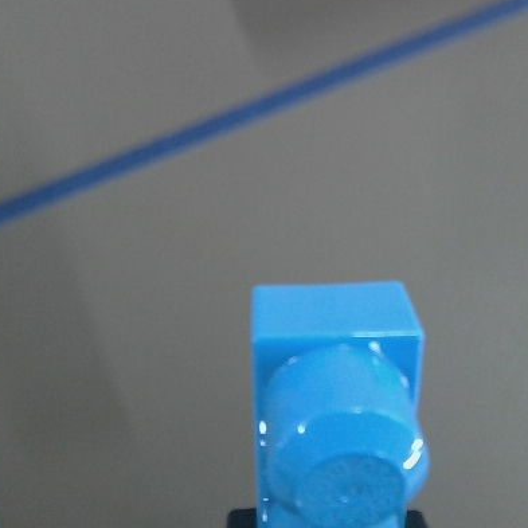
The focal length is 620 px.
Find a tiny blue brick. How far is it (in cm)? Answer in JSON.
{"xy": [343, 470], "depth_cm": 12.3}
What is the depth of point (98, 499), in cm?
33.0
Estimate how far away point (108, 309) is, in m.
0.329
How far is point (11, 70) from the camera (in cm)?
32.3
